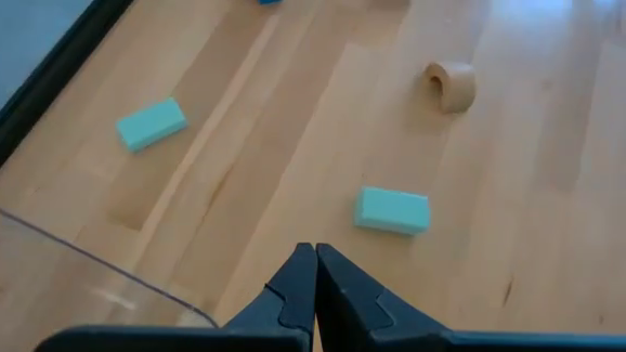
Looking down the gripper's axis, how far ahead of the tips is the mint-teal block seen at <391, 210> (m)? About 0.195 m
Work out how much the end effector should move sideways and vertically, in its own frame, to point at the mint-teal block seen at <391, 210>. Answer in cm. Right by 8.7 cm, down by 6.1 cm
